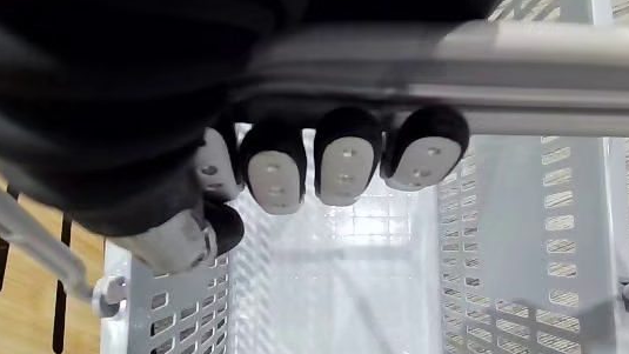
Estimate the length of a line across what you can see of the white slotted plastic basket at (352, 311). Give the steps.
Actual span ≈ 24.5 cm
Opposite edges: (121, 311), (623, 311)
Span in pixels = 623 - 121 = 502 px
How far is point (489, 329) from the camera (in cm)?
27.1
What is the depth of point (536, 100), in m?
0.081
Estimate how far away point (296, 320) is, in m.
0.357
